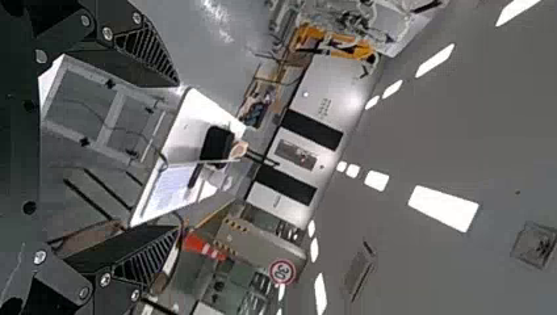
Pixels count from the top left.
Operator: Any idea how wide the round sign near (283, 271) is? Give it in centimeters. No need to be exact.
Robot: It's about 42 cm across.
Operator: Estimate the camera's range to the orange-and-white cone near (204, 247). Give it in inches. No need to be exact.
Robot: The camera is 181 in from the orange-and-white cone near (204, 247).
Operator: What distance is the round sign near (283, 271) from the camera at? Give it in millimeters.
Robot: Its depth is about 4756 mm.
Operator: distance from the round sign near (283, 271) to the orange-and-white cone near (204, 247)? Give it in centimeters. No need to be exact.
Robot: Around 136 cm.
